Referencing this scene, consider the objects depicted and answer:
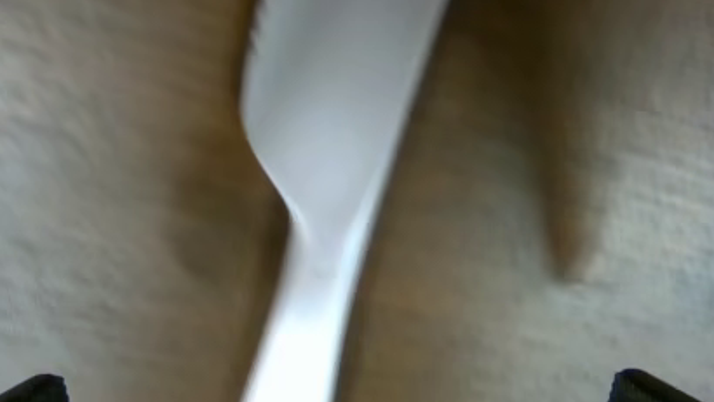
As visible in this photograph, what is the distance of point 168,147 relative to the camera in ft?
0.29

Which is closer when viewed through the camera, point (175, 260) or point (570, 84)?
point (570, 84)

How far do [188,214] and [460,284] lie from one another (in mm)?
50

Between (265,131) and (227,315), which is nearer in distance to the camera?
(265,131)

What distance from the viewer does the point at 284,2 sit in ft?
0.24

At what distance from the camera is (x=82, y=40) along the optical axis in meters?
0.08

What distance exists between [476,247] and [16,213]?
0.270 feet

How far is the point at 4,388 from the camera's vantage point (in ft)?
0.45

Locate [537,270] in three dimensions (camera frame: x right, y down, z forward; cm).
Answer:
(3.2, 1.2, 10.1)

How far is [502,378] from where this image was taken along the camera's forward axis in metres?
0.12

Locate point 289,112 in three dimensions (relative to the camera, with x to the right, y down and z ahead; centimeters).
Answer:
(-1.0, -1.3, 8.1)

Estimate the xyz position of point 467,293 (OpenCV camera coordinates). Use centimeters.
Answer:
(2.1, 1.7, 10.6)

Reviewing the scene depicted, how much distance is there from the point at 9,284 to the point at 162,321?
3.1cm

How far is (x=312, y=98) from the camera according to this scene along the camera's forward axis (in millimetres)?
80

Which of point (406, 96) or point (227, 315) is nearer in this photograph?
point (406, 96)

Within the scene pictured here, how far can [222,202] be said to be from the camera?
3.76 inches

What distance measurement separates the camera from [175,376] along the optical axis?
5.08 inches

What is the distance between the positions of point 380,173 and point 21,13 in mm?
56

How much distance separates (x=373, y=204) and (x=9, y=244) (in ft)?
0.23

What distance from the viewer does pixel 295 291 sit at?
0.340 ft

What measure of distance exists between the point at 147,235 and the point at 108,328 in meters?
0.03
